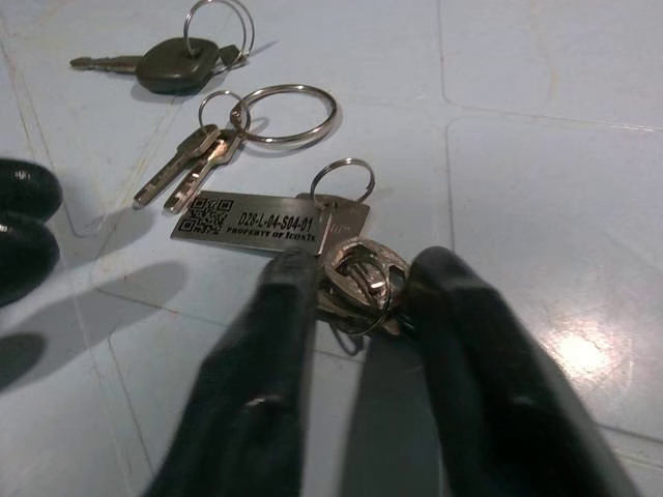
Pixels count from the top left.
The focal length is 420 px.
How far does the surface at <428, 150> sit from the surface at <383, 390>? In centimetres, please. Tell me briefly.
Estimated: 8.0 cm.

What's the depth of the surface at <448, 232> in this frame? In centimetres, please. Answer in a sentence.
The depth is 12.2 cm.

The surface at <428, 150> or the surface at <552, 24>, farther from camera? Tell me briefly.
The surface at <552, 24>, by depth.

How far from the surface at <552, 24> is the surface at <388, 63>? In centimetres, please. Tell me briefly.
Straight line: 7.5 cm.

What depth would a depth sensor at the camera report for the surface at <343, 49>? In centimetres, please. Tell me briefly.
Looks like 18.2 cm.

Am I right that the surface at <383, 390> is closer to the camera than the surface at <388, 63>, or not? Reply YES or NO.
YES

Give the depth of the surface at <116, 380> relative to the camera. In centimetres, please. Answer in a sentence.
The surface at <116, 380> sits about 10.1 cm away.

